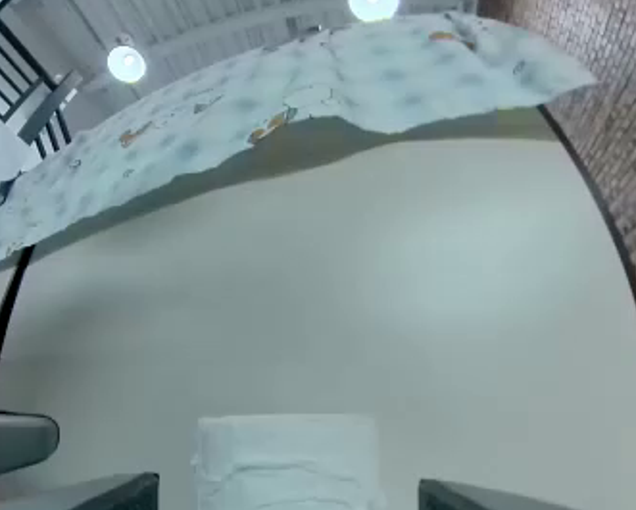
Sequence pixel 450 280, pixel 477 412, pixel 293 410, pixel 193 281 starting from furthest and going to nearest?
pixel 193 281
pixel 450 280
pixel 293 410
pixel 477 412

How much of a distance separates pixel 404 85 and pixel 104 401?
20.56 inches

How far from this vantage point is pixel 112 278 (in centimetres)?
32.1

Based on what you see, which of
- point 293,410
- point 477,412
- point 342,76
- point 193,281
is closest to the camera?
point 477,412

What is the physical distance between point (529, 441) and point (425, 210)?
0.20 m

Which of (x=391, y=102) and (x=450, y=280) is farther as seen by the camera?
(x=391, y=102)

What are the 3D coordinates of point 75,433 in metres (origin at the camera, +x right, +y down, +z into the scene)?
(-0.273, 0.186, 0.214)

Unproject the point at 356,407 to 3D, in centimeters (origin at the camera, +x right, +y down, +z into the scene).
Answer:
(3.0, 10.6, 18.6)

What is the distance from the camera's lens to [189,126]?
17.60 inches

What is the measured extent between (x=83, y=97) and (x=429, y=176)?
4.75 meters

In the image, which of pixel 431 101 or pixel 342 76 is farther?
pixel 342 76

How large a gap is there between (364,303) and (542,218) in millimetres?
182

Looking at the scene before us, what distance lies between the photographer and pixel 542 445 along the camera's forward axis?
14.4cm

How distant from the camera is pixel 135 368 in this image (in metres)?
0.24

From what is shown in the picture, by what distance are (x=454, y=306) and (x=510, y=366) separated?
60mm

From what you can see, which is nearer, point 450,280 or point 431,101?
point 450,280

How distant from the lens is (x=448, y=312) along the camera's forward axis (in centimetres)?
21.0

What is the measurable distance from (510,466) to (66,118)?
466.0 centimetres

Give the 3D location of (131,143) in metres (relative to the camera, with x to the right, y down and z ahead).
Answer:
(-0.341, -0.230, 0.491)

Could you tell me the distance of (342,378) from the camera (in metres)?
0.20

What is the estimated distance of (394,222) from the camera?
26.5cm

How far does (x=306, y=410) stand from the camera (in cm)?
19.1

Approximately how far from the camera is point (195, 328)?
0.825ft
